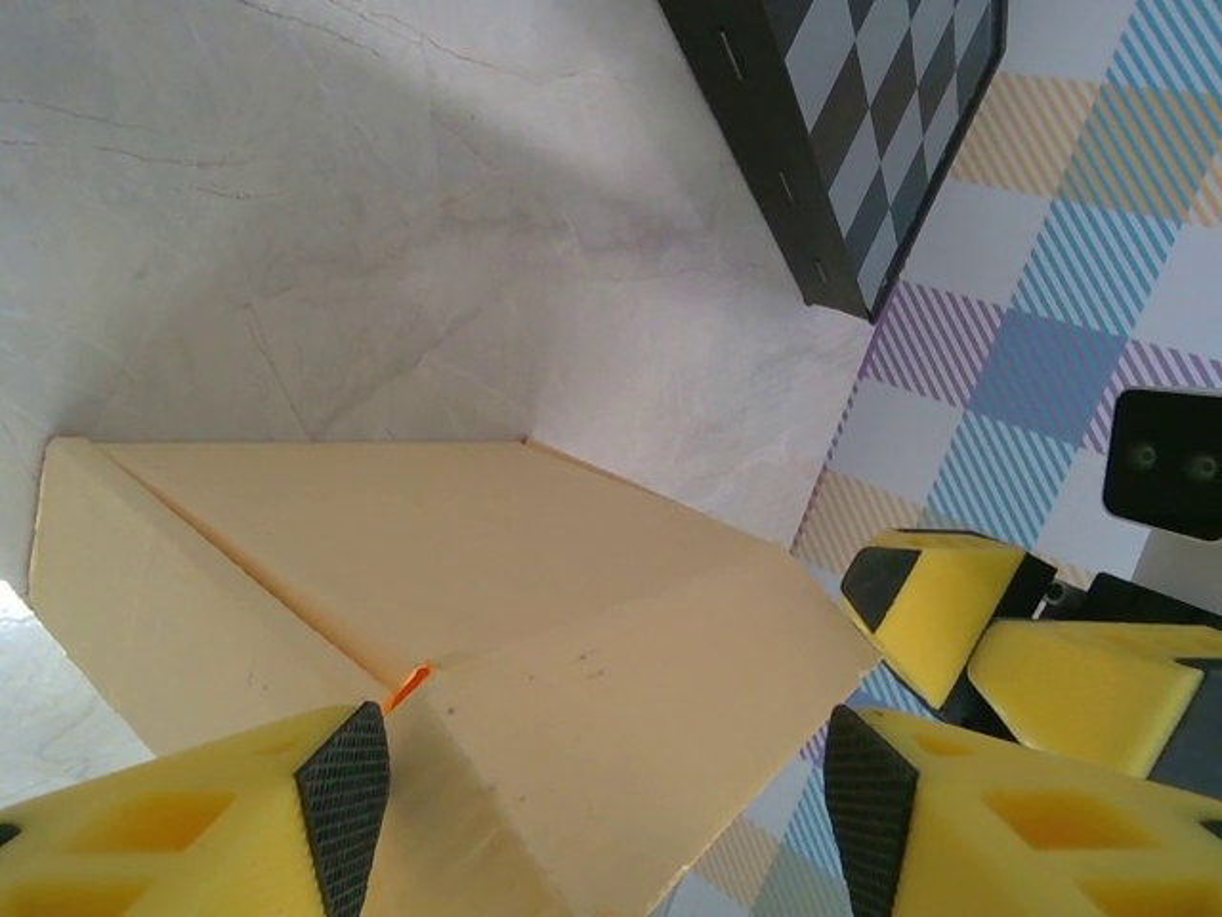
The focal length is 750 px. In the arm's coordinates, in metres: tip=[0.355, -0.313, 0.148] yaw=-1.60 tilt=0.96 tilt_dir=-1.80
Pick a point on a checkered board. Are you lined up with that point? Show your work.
Checkered board: pixel (884, 71)
Spot straight below the gripper: (141, 454)
Error right in the picture: about 0.303 m
Error up in the picture: about 0.034 m
Picture right, in the arm's axes = (cos(yaw), sin(yaw)) = (cos(-1.60), sin(-1.60)) = (-0.029, -1.000)
Picture up, in the arm's axes = (-sin(yaw), cos(yaw)) = (1.000, -0.029)
Move = error right * picture right + error up * picture up = 0.303 * (-0.029, -1.000) + 0.034 * (1.000, -0.029) = (0.025, -0.304) m
Goal = tip + move = (0.355, -0.313) + (0.025, -0.304) = (0.380, -0.617) m
Distance to move = sqrt(0.025^2 + (-0.304)^2) = 0.305 m
Lined up (within 0.02 m)? 0.305 >= 0.02, so no
